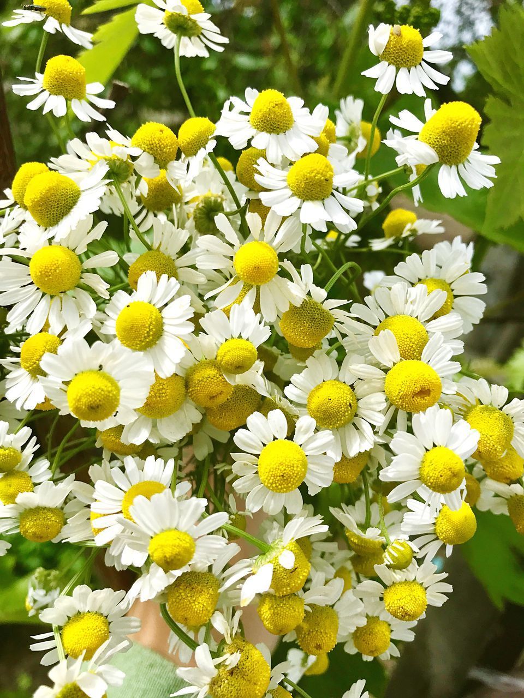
the daisy flower at pixel (96, 381) ↔ the yellow pollen disc at pixel (452, 132) distance = 7.6 centimeters
the yellow pollen disc at pixel (452, 132)_width = 0.9 centimeters
width (the daisy flower at pixel (96, 381)) = 1.7 centimeters
